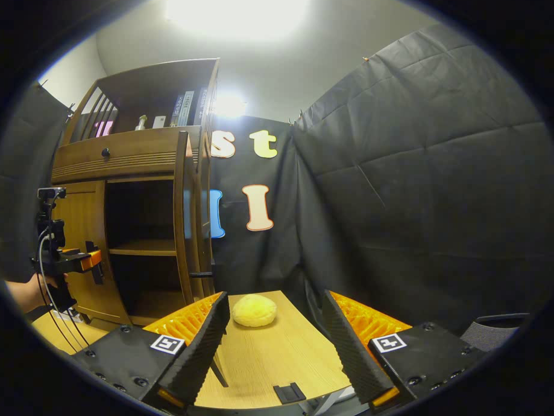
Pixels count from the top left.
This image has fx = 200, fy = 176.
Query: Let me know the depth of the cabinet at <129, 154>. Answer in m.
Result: 0.402 metres.
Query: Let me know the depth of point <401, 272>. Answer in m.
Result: 0.510 metres.
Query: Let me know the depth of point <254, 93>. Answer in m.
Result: 1.410 metres.
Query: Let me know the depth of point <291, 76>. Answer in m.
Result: 1.482 metres.
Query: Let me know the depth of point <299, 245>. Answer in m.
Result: 1.219 metres.
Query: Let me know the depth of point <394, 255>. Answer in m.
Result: 0.548 metres.
